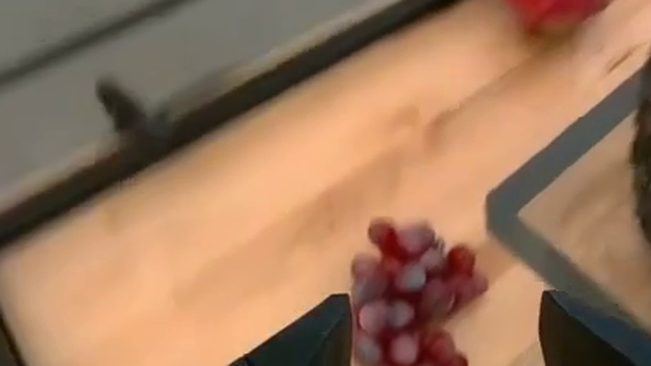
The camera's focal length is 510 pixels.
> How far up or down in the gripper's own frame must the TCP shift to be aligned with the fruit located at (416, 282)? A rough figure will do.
Move the gripper 78 mm down.
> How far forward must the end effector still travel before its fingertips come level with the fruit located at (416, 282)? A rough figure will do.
176 mm in the pointing direction.
